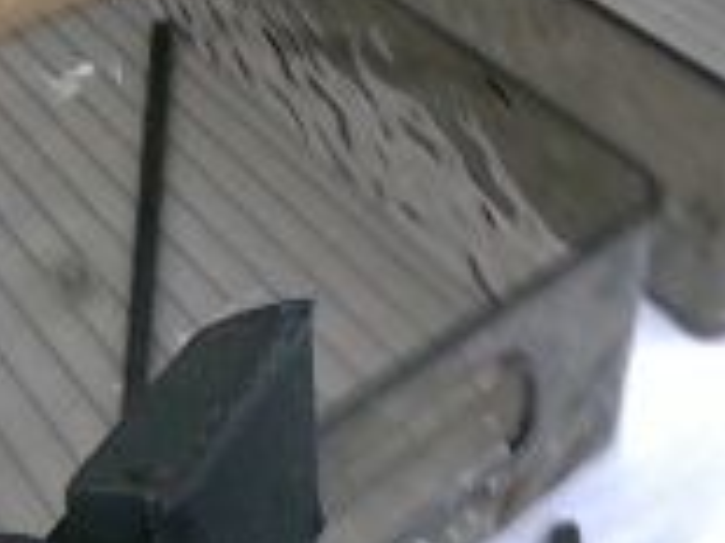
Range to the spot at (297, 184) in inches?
approx. 11.6 inches
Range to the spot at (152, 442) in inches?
approx. 3.0 inches
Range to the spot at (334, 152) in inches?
approx. 11.4 inches
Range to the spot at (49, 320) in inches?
approx. 10.8 inches
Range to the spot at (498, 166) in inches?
approx. 8.7 inches
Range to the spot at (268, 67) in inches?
approx. 11.7 inches
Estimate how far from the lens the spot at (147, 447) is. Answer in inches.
approx. 3.0 inches
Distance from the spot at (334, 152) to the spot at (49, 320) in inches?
approx. 3.4 inches
